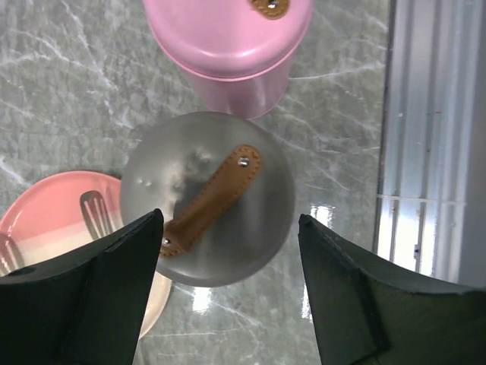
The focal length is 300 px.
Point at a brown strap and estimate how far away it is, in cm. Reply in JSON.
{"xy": [213, 198], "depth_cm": 16.4}
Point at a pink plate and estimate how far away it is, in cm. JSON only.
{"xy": [46, 212], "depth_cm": 33.5}
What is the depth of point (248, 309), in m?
0.335
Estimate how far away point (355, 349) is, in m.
0.078
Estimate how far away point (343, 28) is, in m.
0.328
